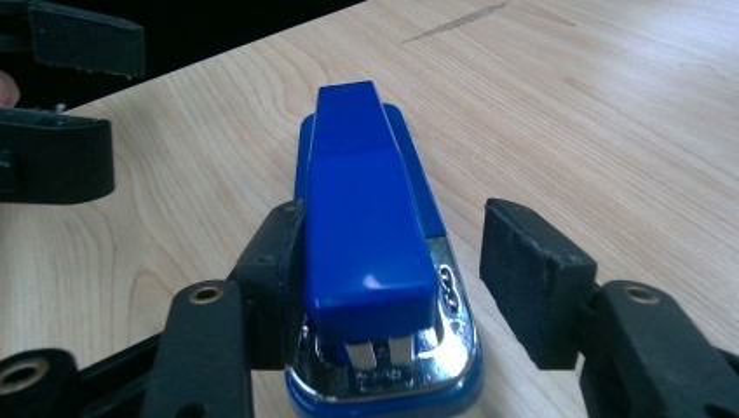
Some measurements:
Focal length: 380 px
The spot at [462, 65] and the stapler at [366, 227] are 17.5 cm apart.
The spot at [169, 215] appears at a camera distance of 16.2 cm.
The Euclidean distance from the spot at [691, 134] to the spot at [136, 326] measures 23.9 cm.
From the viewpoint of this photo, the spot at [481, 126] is 18.3 cm away.
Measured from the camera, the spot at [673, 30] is 22.5 cm away.
